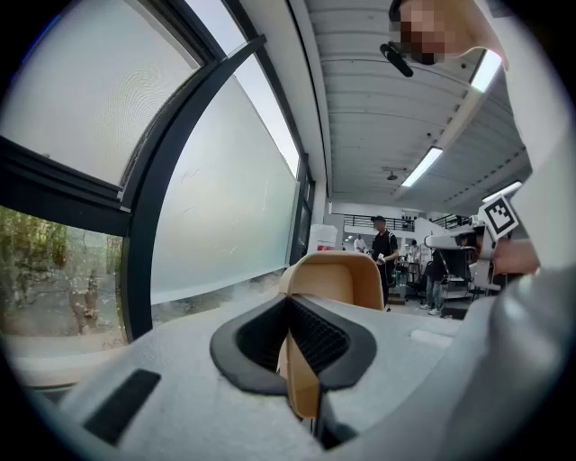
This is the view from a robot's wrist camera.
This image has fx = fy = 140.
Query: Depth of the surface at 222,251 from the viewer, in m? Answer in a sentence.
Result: The z-distance from the camera to the surface at 222,251 is 0.76 m.
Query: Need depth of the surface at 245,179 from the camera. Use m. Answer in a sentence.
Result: Along the camera's viewing axis, the surface at 245,179 is 0.89 m out.
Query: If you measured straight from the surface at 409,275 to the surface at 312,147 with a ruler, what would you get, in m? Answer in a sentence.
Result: A straight line from the surface at 409,275 to the surface at 312,147 would be 4.46 m long.
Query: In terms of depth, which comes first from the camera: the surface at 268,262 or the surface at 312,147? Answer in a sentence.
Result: Of the surface at 268,262 and the surface at 312,147, the one in front from the camera's view is the surface at 268,262.
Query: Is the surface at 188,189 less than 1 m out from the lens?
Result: Yes
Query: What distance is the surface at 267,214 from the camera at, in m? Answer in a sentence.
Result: Relative to the camera, the surface at 267,214 sits at a depth of 1.27 m.
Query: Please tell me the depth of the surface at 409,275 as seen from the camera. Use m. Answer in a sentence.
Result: Seen from the camera, the surface at 409,275 lies at a depth of 3.18 m.
